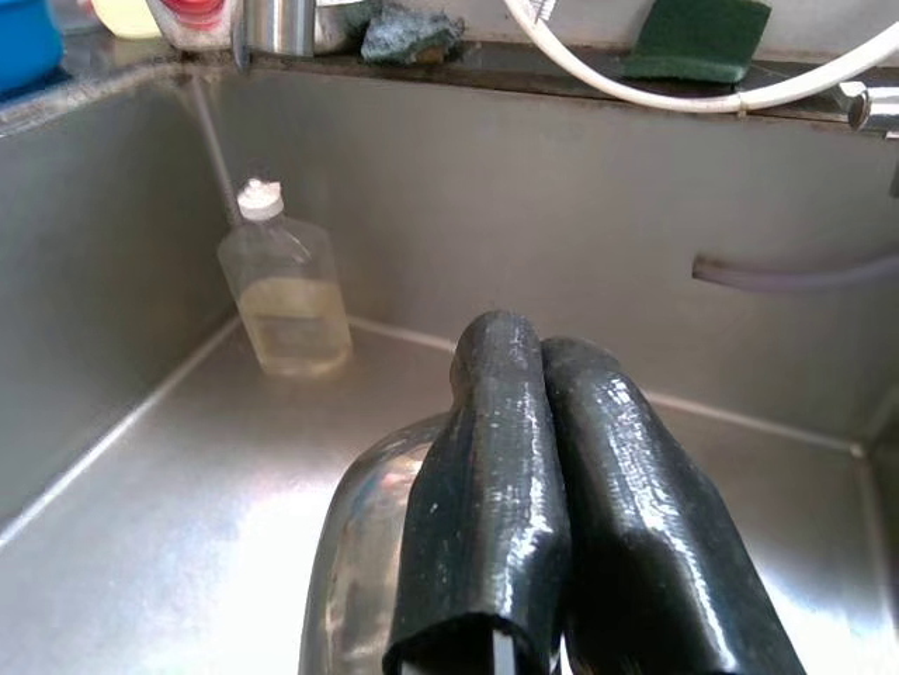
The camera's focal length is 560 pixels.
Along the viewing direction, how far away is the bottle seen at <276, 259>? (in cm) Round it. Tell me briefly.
40 centimeters from the camera.

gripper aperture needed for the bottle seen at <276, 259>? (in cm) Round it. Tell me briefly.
roughly 8 centimeters

